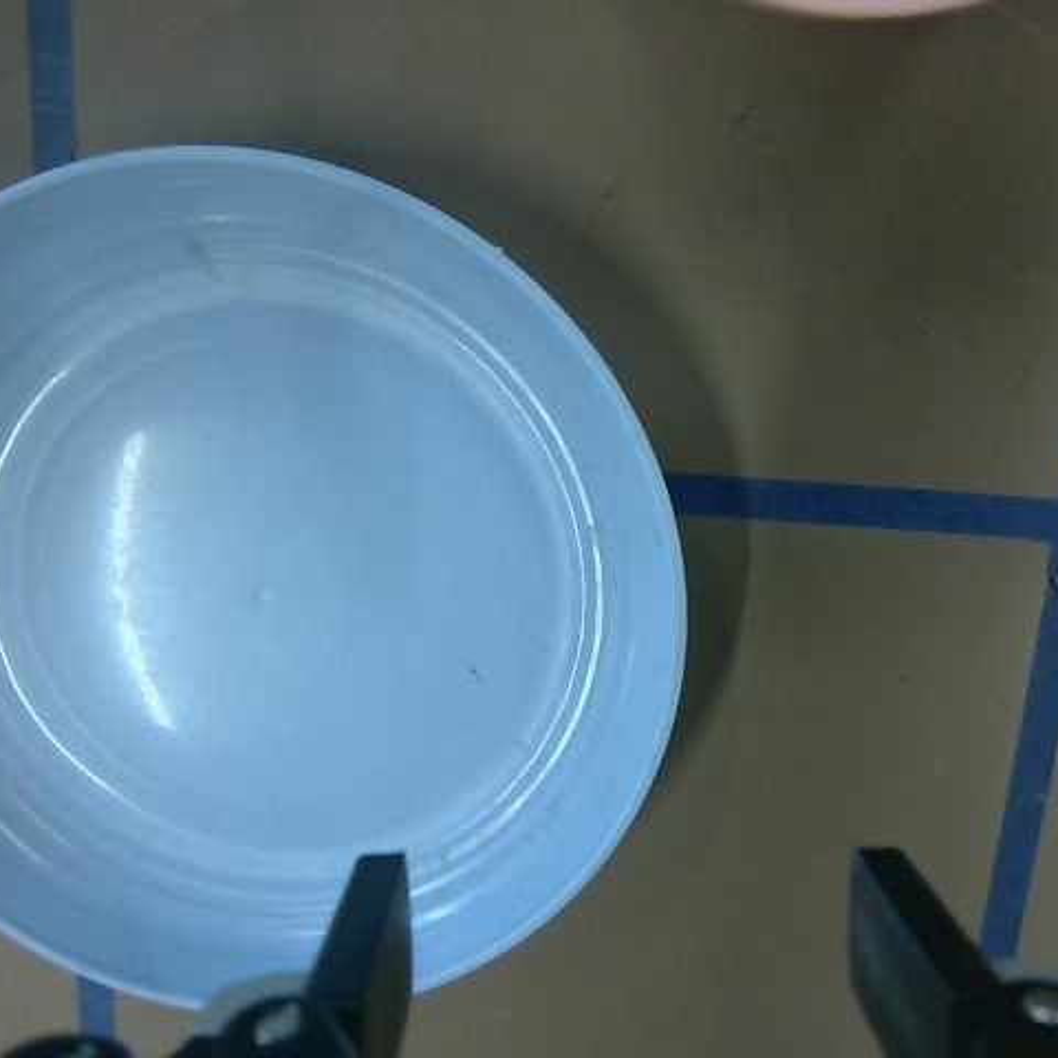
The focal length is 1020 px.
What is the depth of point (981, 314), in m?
0.226
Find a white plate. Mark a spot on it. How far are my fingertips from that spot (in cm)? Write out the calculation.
Where the fingertips would meet: at (628, 905), depth ≈ 16.0 cm
White plate: at (261, 541), depth ≈ 24.1 cm
Forward = object depth − fingertip depth = 24.1 − 16.0 = 8.1 cm
Right of the fingertips ≈ -8.1 cm
Down from the fingertips ≈ -5.6 cm
Distance = √(forward² + right² + down²) = √(8.1² + (-8.1)² + (-5.6)²) = 12.8 cm
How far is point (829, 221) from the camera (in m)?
0.223
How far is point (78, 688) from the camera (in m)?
0.250
